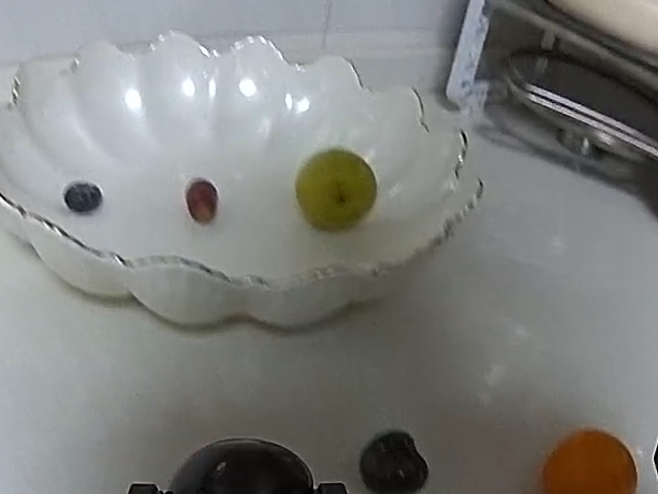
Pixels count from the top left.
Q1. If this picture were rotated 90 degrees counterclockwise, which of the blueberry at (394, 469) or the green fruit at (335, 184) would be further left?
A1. the green fruit

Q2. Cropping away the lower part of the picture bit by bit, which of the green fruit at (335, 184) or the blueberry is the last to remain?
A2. the green fruit

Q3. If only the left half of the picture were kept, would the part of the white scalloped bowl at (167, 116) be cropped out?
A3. no

